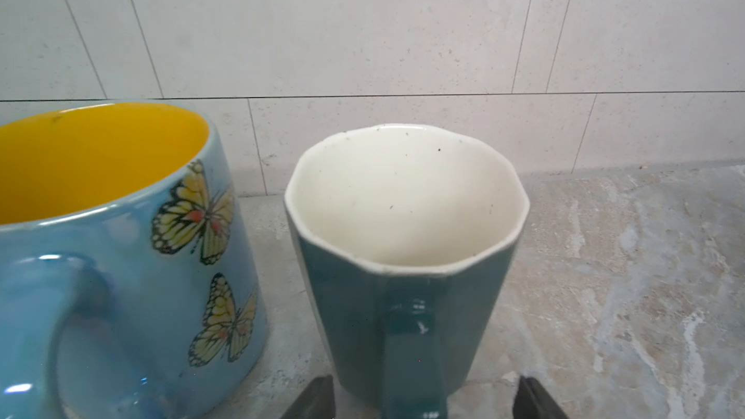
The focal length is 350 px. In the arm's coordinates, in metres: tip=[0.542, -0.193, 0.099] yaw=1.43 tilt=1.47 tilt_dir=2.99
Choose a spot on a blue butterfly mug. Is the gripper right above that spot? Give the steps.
Blue butterfly mug: pixel (98, 255)
Where the gripper would land: (419, 396)
Offset right in the picture ≈ -0.094 m
Offset up in the picture ≈ 0.025 m
Picture right, in the arm's axes = (cos(yaw), sin(yaw)) = (cos(1.43), sin(1.43)) = (0.140, 0.990)
Picture up, in the arm's axes = (-sin(yaw), cos(yaw)) = (-0.990, 0.140)
Move = offset right × picture right + offset up × picture up = -0.094 × (0.140, 0.990) + 0.025 × (-0.990, 0.140) = (-0.038, -0.090) m
Target = tip + move = (0.542, -0.193) + (-0.038, -0.090) = (0.504, -0.283) m
Distance to move = √((-0.038)² + (-0.090)²) = 0.098 m
Lined up (within 0.02 m)? 0.098 ≥ 0.02, so no
